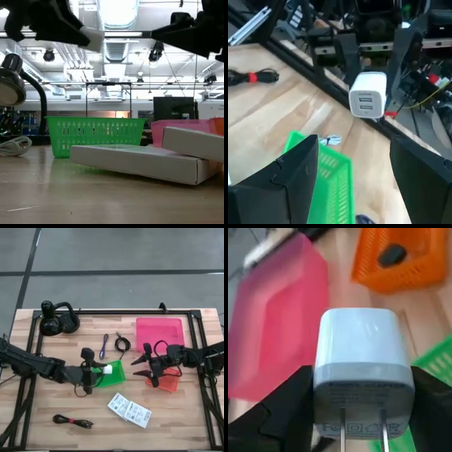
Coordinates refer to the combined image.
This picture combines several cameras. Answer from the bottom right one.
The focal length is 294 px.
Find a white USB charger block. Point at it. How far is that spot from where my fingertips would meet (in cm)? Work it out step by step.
Where the fingertips would meet: at (360, 379), depth ≈ 11.0 cm
White USB charger block: at (363, 366), depth ≈ 8.9 cm
Forward = object depth − fingertip depth = 8.9 − 11.0 = -2.1 cm
Right of the fingertips ≈ -0.1 cm
Down from the fingertips ≈ -0.7 cm
Distance = √(forward² + right² + down²) = √((-2.1)² + (-0.1)² + (-0.7)²) = 2.2 cm
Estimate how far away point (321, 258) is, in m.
0.52
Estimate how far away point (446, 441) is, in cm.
7.1
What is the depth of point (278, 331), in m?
0.53
